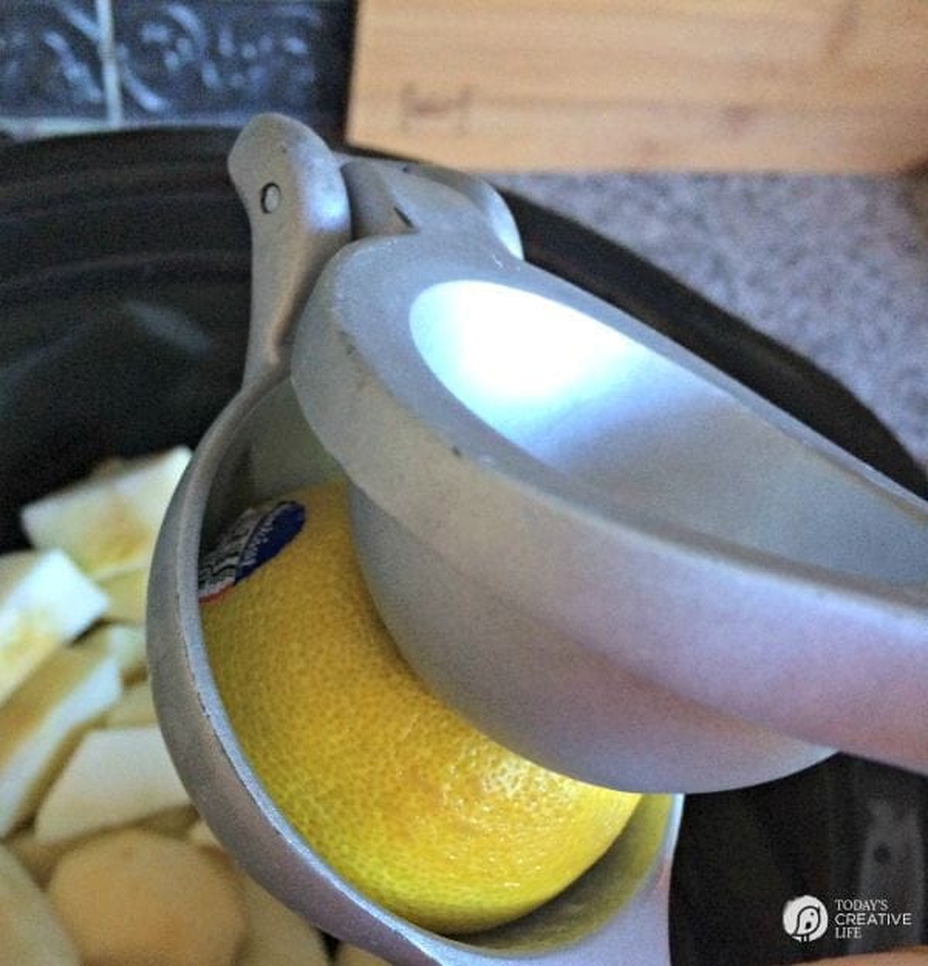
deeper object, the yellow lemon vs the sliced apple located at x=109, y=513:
The sliced apple.
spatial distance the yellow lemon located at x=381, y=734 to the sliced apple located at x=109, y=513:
10 centimeters.
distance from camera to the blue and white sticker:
27 centimeters.
